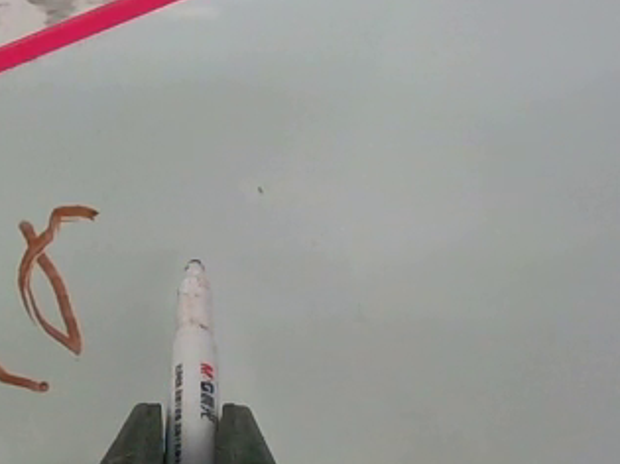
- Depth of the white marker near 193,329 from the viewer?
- 157 mm
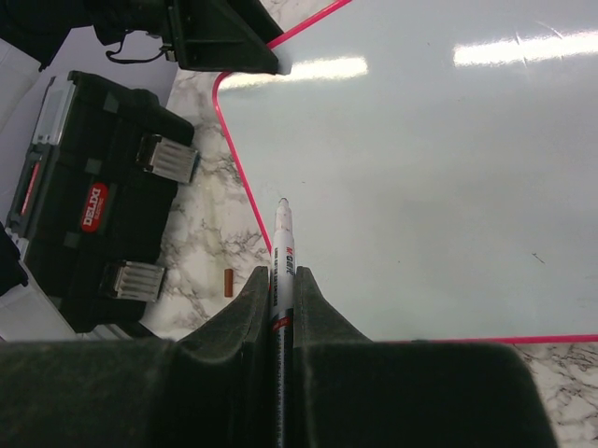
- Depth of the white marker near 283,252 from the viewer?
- 142 mm
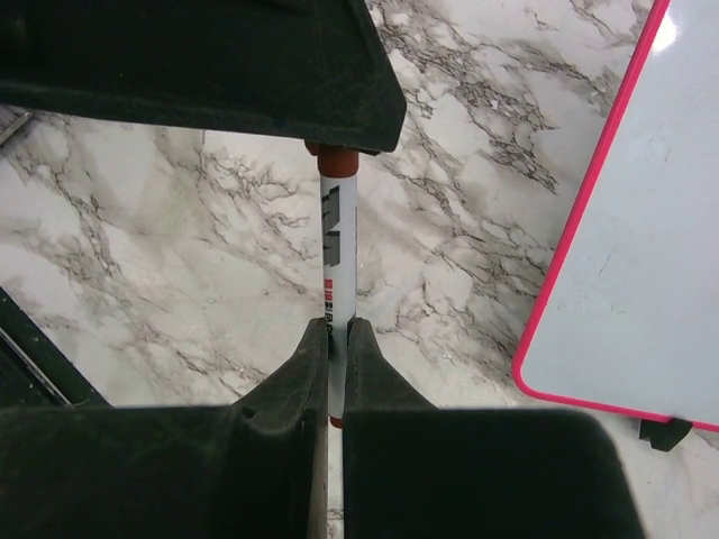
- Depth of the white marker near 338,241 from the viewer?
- 126 mm
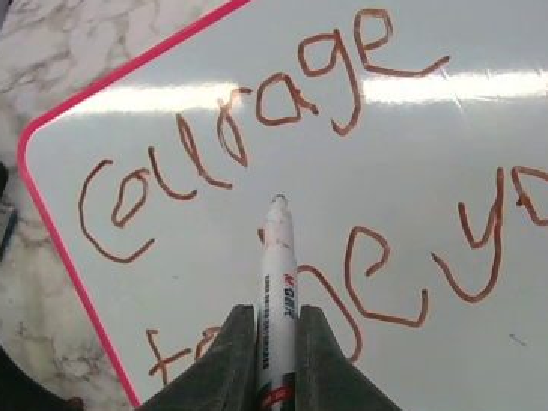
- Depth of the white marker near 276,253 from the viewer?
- 157 mm
